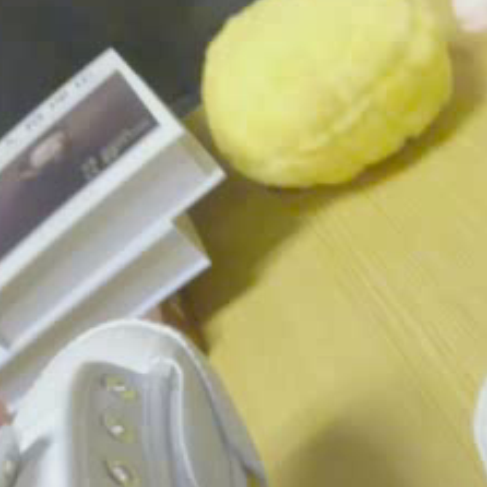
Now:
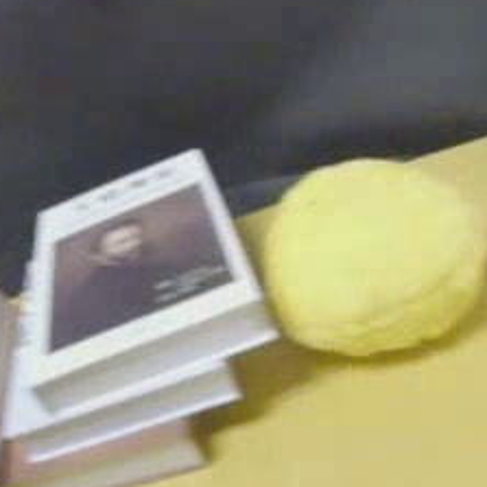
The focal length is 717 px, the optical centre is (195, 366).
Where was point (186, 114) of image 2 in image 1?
[104, 35]
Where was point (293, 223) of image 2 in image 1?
[219, 65]
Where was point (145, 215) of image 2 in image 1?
[67, 120]
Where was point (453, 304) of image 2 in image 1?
[422, 85]
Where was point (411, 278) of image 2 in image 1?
[357, 61]
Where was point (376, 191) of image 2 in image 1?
[295, 2]
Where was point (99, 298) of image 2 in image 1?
[27, 205]
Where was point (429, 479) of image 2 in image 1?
[470, 283]
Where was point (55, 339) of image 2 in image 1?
out of view
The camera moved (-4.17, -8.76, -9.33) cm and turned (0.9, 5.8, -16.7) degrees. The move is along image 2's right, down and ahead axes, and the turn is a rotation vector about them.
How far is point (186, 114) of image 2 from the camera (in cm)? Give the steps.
Same point in image 1: (104, 35)
Lens distortion: too large to triangulate
Estimated depth ≈ 79.7 cm
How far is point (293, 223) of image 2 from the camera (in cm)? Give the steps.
Same point in image 1: (219, 65)
Lens distortion: too large to triangulate
Estimated depth ≈ 53.4 cm
